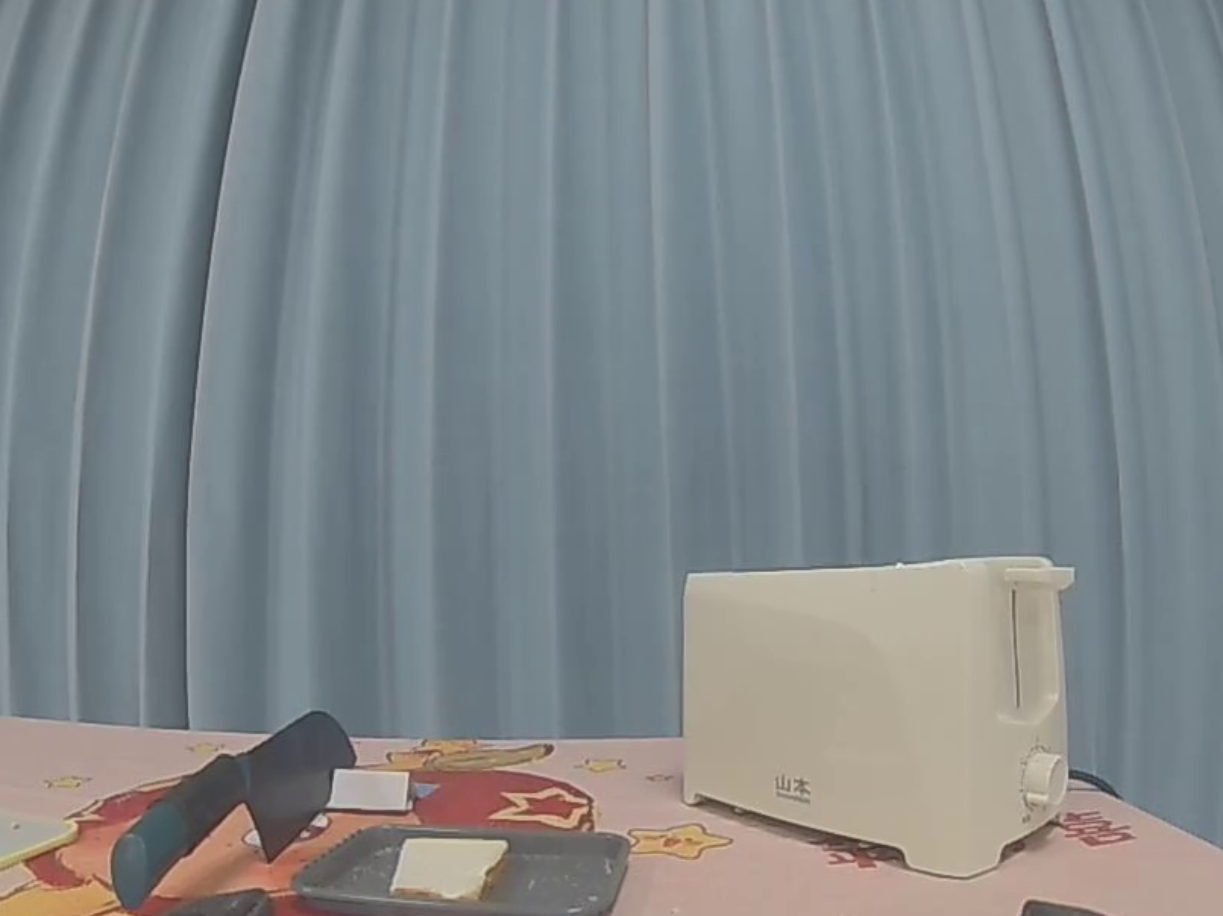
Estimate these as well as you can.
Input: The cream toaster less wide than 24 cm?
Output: yes
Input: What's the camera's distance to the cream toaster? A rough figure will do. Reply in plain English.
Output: 40 cm from the camera.
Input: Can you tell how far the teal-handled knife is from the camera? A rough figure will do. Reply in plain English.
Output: 36 cm or so.
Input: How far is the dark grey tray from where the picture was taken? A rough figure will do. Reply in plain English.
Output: Looks like 36 cm.
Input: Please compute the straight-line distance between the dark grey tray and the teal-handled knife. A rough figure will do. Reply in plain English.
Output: Just about 17 cm.
